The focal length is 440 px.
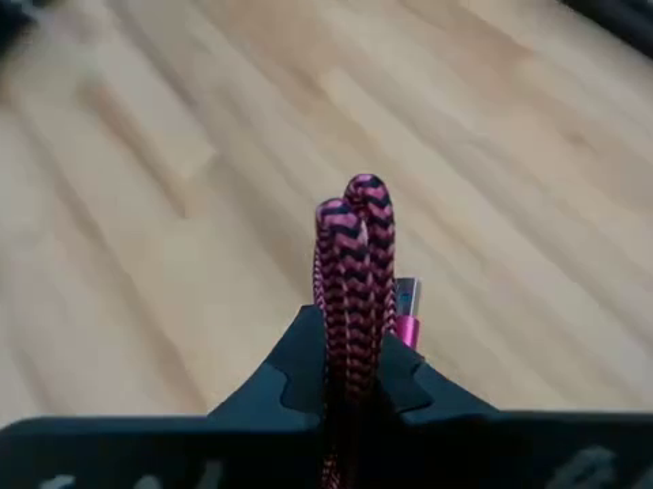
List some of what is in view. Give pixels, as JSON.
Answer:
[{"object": "maroon cable", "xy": [351, 272]}]

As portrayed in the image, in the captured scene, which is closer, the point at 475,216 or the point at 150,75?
the point at 475,216

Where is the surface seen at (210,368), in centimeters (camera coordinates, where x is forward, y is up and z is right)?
(34.3, -9.9, -9.3)

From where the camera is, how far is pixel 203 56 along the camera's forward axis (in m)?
0.41

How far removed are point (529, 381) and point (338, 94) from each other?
0.832ft

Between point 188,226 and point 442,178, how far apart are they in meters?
0.21

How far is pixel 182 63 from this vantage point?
1.360 feet

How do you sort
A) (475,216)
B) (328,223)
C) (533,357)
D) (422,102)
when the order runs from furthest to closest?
(422,102) > (475,216) > (533,357) > (328,223)

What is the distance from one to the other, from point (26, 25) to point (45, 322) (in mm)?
349

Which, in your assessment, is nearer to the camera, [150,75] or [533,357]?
[533,357]

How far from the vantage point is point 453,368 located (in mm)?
300

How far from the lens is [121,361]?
0.36 metres

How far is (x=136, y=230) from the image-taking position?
1.276 ft

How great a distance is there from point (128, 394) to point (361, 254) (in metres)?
0.36

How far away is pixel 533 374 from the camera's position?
0.29 metres

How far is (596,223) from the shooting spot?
0.978 ft

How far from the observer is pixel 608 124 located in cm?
30.9

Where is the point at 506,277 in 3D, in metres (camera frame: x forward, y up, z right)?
(0.304, -0.022, 0.120)
